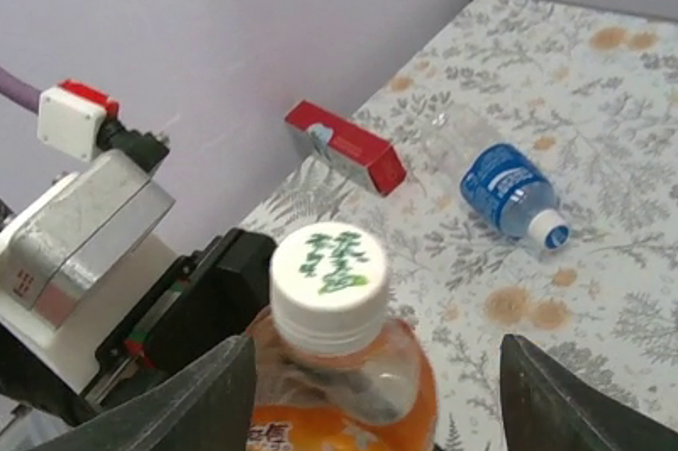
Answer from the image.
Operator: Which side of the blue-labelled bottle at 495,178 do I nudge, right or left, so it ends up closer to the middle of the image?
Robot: Right.
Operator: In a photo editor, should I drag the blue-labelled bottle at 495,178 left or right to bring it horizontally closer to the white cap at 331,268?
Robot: Left.
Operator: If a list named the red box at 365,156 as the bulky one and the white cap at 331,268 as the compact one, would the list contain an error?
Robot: No.
